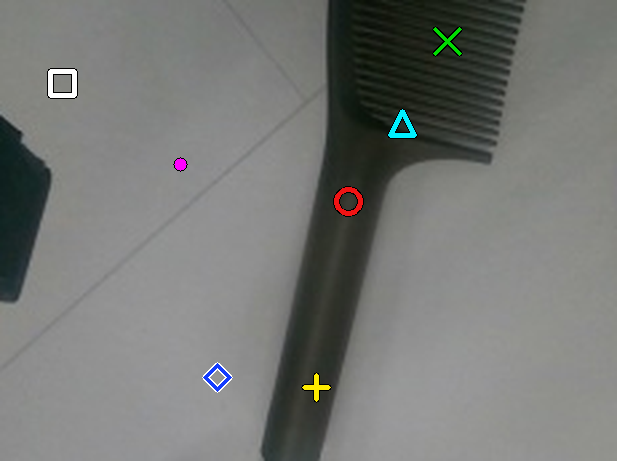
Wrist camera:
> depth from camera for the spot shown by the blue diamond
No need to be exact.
20 centimetres
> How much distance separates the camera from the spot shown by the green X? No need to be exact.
15 centimetres
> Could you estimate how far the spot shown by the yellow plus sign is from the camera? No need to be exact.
18 centimetres
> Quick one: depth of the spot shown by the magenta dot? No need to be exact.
18 centimetres
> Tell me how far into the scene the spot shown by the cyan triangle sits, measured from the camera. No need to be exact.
15 centimetres
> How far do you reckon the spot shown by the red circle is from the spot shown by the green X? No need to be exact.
5 centimetres
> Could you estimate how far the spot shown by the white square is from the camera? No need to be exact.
18 centimetres
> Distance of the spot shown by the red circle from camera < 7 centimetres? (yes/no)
no
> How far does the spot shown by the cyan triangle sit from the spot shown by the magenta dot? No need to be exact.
7 centimetres
